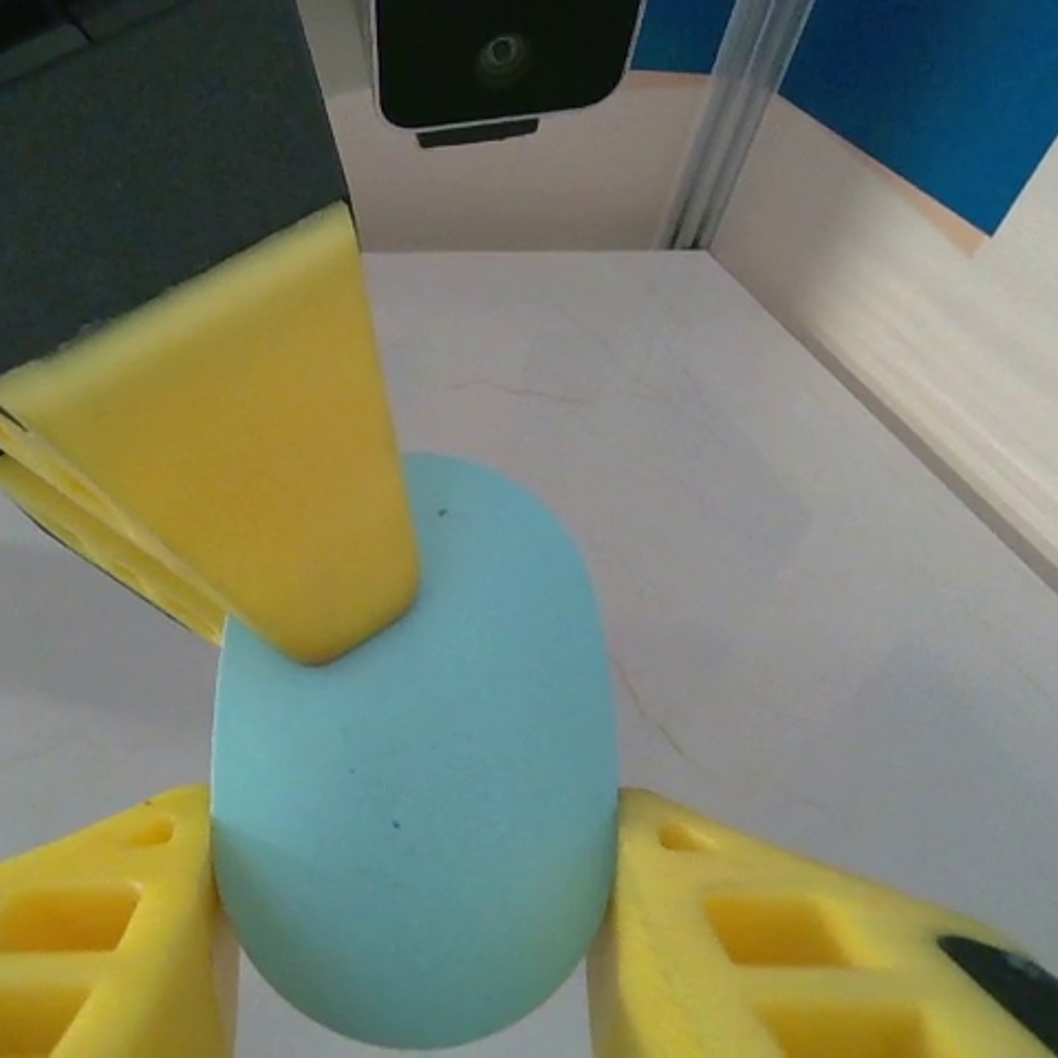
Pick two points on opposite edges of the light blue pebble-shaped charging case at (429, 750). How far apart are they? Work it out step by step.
Actual size ≈ 3.8 cm
Endpoints: (214, 750), (616, 750)
Apparent size = 616 - 214 = 402 px
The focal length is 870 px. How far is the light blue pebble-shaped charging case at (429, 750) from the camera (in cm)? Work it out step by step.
Depth = focal length × actual size / apparent size = 870 × 3.8 / 402 = 8.2 cm
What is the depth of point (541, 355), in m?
0.612
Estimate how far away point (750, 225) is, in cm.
75.6
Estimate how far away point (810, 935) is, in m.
0.070
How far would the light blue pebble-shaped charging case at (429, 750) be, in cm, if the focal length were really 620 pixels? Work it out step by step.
Depth = focal length × actual size / apparent size = 620 × 3.8 / 402 = 5.9 cm
